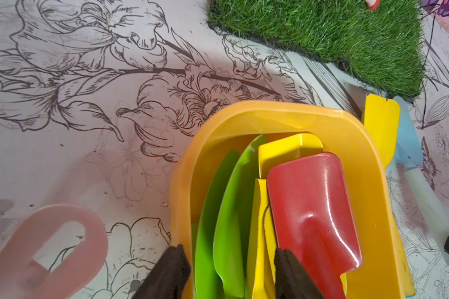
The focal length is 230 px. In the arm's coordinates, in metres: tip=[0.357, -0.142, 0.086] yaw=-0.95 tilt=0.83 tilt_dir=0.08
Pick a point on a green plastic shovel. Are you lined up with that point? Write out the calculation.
Green plastic shovel: pixel (225, 200)
Where the gripper would land if lowered straight down: (209, 248)
Gap right in the image ≈ 0.007 m
Gap up in the image ≈ 0.022 m
Image right, in the arm's axes = (cos(yaw), sin(yaw)) = (cos(-0.95), sin(-0.95)) = (0.582, -0.813)
Image up, in the arm's axes = (-sin(yaw), cos(yaw)) = (0.813, 0.582)
Move = gap right * image right + gap up * image up = 0.007 * (0.582, -0.813) + 0.022 * (0.813, 0.582) = (0.022, 0.007) m
New position = tip + move = (0.357, -0.142) + (0.022, 0.007) = (0.379, -0.135) m
Distance to move = sqrt(0.022^2 + 0.007^2) = 0.023 m
Lined up (within 0.02 m)? 0.023 >= 0.02, so no
